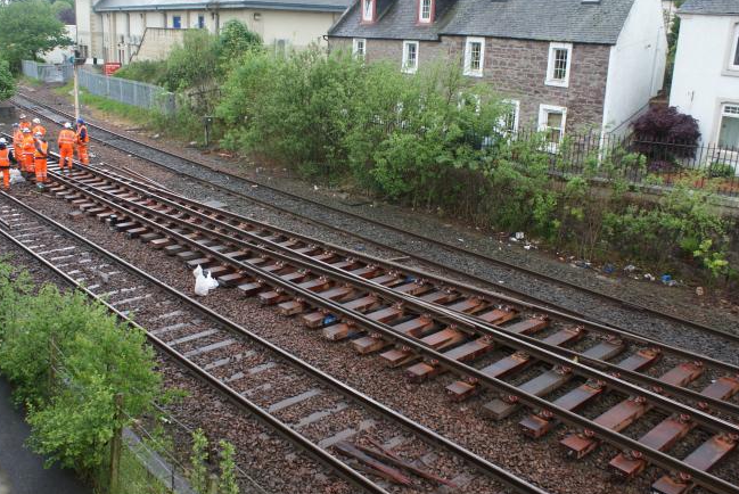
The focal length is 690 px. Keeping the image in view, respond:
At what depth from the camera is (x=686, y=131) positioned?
21.8m

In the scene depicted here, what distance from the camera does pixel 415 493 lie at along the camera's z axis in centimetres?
716

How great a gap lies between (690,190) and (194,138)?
2099cm

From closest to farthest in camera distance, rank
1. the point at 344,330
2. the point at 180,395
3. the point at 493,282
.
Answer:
the point at 180,395 < the point at 344,330 < the point at 493,282

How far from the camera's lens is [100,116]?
36432mm

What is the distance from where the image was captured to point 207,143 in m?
28.1

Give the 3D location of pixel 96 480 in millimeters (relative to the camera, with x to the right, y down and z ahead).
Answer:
(-2701, 2312, 6826)

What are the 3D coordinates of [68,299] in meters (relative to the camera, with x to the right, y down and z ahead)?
(-3.69, 0.65, 8.46)

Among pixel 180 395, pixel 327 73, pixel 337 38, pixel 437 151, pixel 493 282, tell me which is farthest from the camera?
pixel 337 38

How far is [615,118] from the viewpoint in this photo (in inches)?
988

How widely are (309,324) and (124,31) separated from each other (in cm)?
5417

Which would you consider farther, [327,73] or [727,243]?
[327,73]

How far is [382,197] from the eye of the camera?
20.2 meters

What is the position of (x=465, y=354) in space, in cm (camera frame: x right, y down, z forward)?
(138, 155, 997)

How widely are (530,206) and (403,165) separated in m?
3.68

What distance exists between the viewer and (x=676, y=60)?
73.9 feet

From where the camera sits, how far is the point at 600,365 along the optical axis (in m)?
9.80

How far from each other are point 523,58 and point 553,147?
4063mm

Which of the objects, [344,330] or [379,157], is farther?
[379,157]

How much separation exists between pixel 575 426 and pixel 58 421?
228 inches

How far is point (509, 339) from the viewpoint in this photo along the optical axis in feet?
33.6

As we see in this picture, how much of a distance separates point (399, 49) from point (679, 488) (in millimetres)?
26576

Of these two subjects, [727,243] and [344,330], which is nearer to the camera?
[344,330]
